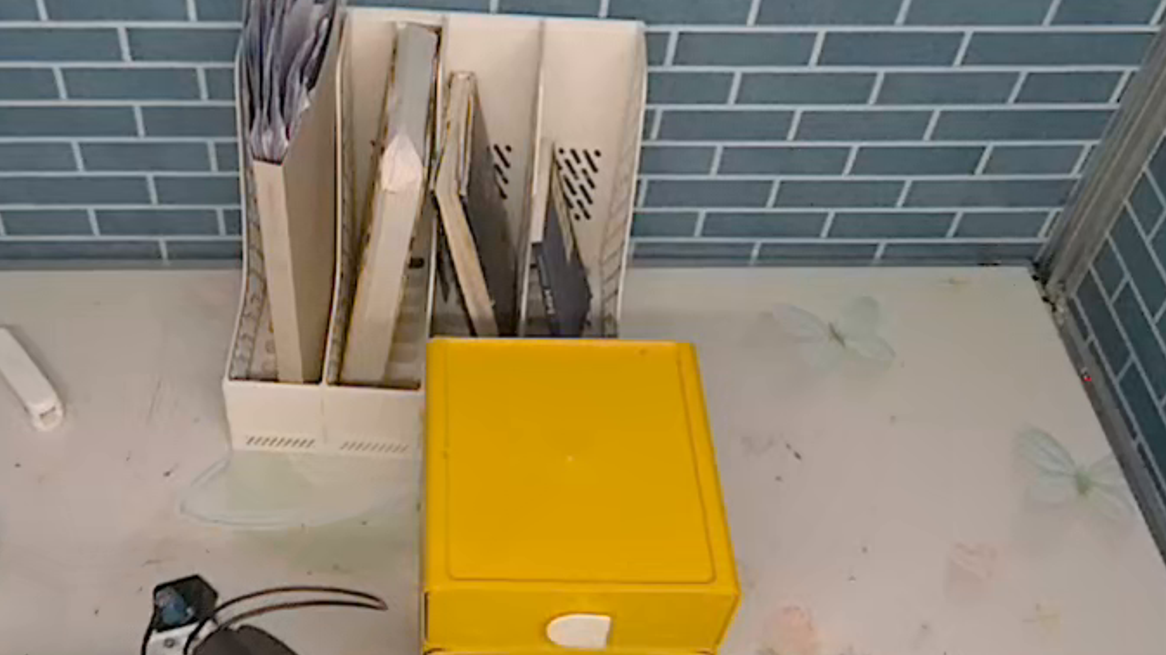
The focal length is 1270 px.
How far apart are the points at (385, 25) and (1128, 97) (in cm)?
66.1
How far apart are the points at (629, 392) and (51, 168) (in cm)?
61.6
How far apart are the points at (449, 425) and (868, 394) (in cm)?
51.6
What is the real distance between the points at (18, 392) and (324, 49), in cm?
40.3
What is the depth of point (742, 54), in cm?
109.2
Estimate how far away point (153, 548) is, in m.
1.034
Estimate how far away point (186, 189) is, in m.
1.202
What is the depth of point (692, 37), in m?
1.075
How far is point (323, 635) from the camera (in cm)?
99.6
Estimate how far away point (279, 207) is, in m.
0.893
